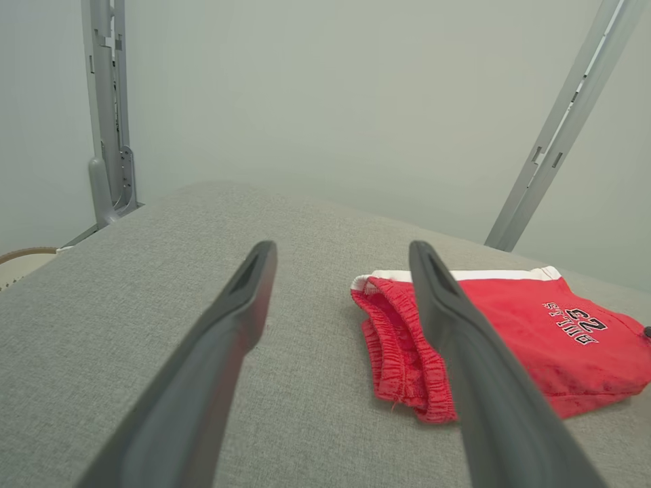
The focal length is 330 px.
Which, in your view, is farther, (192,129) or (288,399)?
(192,129)

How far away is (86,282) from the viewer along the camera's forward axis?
0.289m

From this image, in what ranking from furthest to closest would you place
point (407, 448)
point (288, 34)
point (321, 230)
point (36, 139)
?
point (288, 34) → point (36, 139) → point (321, 230) → point (407, 448)

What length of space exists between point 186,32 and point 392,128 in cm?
49.3

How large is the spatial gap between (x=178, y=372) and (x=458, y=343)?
0.058 meters

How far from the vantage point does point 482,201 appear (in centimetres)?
76.4

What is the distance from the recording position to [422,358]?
9.30 inches

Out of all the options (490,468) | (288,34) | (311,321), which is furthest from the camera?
(288,34)

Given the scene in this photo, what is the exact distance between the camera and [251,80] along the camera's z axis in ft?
2.362

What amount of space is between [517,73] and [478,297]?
54.6cm

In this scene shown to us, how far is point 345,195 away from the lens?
81.1 centimetres

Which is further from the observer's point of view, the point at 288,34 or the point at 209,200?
the point at 288,34

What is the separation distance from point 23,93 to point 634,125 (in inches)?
44.73

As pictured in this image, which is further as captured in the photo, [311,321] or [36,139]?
[36,139]

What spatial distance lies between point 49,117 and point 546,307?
0.832 m

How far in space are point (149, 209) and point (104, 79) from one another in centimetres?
48.3

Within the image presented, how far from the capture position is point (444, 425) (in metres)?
0.235

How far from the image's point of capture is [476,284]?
1.150 feet

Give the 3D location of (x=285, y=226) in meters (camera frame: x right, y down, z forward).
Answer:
(-0.051, -0.023, 0.422)

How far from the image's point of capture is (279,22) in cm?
65.5

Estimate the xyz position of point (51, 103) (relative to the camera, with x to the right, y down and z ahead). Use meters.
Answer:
(-0.496, -0.255, 0.578)

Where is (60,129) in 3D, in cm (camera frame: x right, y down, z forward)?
(-50.6, -21.9, 61.2)

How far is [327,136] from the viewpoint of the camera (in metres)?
0.752
